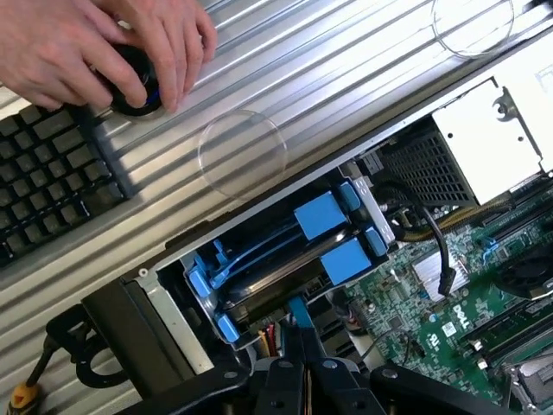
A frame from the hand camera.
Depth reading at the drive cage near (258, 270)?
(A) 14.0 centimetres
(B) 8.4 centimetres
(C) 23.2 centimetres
C
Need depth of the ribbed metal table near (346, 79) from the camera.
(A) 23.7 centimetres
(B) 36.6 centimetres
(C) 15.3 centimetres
B
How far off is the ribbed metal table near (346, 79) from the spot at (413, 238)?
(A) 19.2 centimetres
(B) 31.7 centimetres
A
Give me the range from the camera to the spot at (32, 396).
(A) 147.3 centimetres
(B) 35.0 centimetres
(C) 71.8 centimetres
B
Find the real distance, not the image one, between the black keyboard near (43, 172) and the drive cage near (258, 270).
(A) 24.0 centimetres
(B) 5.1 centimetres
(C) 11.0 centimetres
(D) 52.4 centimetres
A
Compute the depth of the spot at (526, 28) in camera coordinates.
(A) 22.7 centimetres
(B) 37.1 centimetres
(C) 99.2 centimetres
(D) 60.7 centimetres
B
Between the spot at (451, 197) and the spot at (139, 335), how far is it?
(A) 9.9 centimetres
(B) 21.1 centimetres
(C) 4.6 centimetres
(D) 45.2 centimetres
B
